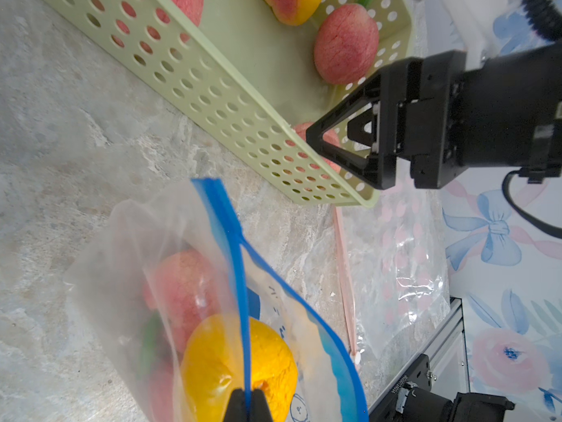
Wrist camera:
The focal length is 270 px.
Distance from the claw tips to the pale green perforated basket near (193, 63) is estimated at 0.170m.
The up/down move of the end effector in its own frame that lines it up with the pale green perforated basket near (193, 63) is 0.104m up.
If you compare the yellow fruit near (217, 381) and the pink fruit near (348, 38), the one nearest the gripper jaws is the yellow fruit.
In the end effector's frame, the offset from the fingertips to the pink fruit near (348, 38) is 0.098m right, 0.135m up and 0.264m forward.
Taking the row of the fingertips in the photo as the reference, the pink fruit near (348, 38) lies above it.
